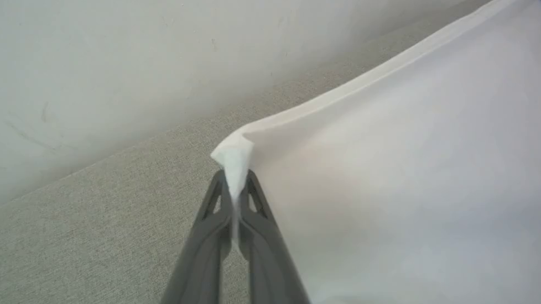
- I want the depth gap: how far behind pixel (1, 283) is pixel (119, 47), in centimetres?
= 11.2
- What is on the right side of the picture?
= A white cloth
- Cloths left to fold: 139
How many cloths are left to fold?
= 139 cloths
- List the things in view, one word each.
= Gripper, cloth, surface, wall
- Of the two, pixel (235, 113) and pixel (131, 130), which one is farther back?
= pixel (131, 130)
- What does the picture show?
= A dark gripper is pinching the corner of a white cloth above a grey textured surface, with a pale surface behind it.
